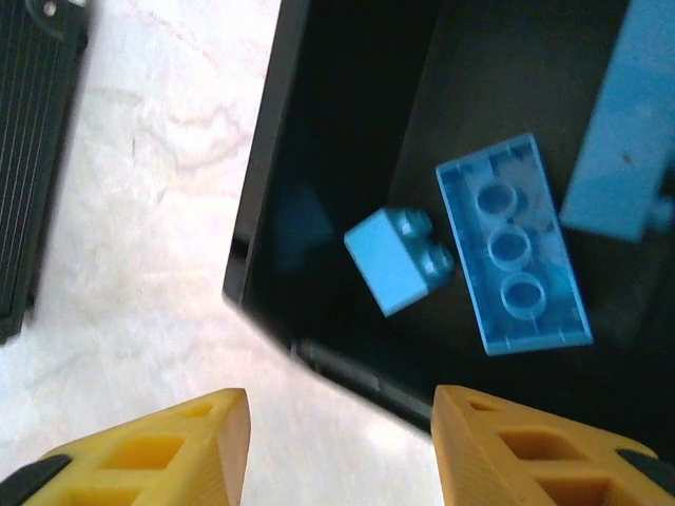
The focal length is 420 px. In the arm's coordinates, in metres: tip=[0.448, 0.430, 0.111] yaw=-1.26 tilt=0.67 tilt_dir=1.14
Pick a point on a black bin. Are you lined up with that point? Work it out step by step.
Black bin: at (315, 127)
Where the gripper would land if lowered vertically: (447, 334)
Error right in the image ≈ -0.020 m
Error up in the image ≈ 0.073 m
Image right, in the arm's axes = (cos(yaw), sin(yaw)) = (cos(-1.26), sin(-1.26)) = (0.306, -0.952)
Image up, in the arm's axes = (-sin(yaw), cos(yaw)) = (0.952, 0.306)
Move = error right * image right + error up * image up = -0.020 * (0.306, -0.952) + 0.073 * (0.952, 0.306) = (0.063, 0.041) m
Target = tip + move = (0.448, 0.430) + (0.063, 0.041) = (0.511, 0.471) m
Distance to move = sqrt(0.063^2 + 0.041^2) = 0.075 m
Lined up (within 0.02 m)? 0.075 >= 0.02, so no
